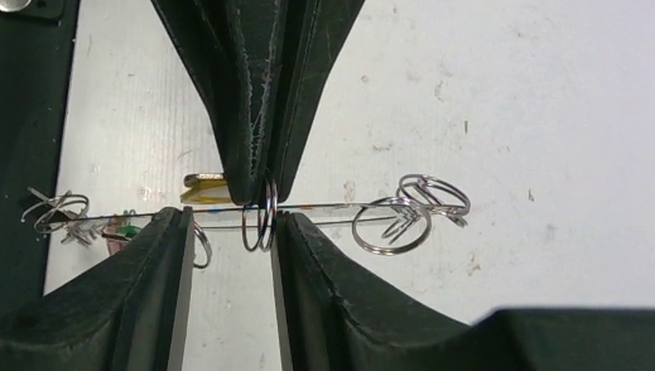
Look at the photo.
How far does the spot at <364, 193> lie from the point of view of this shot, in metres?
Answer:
~0.464 metres
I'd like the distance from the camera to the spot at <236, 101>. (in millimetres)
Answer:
~133 millimetres
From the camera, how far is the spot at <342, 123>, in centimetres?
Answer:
~46.2 centimetres
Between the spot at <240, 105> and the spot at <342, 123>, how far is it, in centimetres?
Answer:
~33.4 centimetres
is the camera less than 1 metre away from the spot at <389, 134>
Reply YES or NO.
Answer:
YES
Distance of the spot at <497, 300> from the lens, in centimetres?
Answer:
~51.4 centimetres
